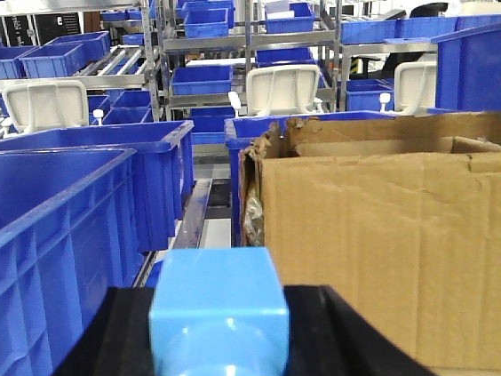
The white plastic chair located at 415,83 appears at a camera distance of 2277 mm.
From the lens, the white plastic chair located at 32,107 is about 2097 mm away.
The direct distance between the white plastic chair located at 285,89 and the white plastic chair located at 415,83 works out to 657 mm.
